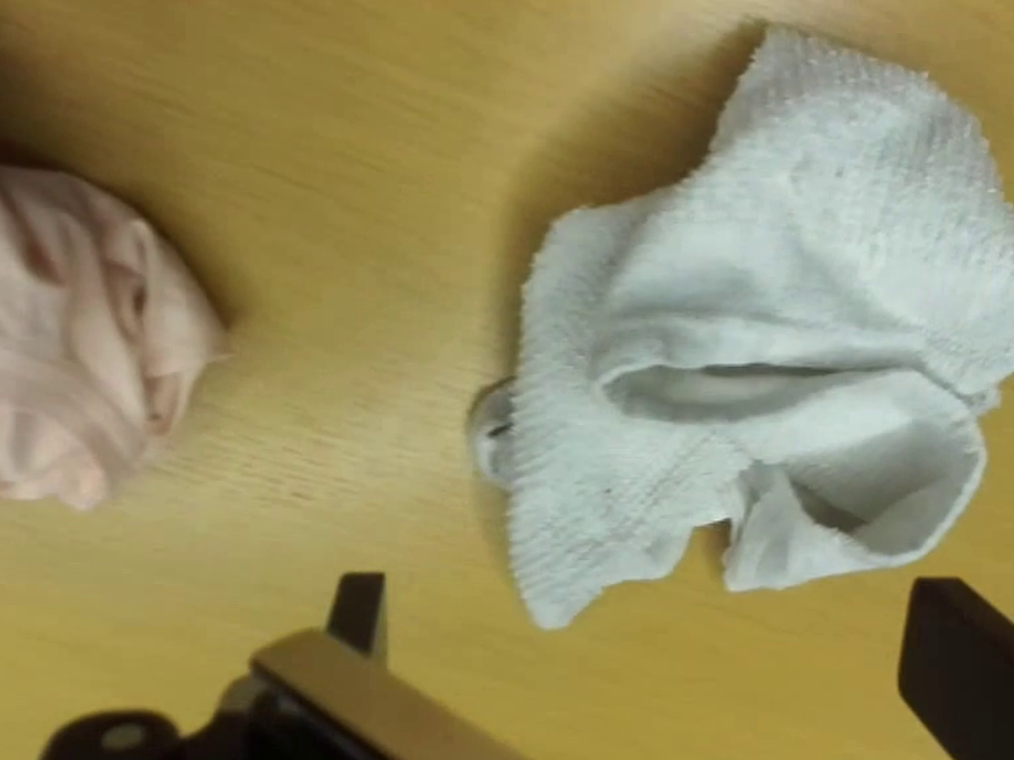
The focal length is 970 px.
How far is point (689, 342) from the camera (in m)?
0.308
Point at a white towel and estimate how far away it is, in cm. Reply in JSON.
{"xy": [807, 257], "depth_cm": 29.4}
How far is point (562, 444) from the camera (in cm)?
33.9
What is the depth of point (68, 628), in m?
0.423
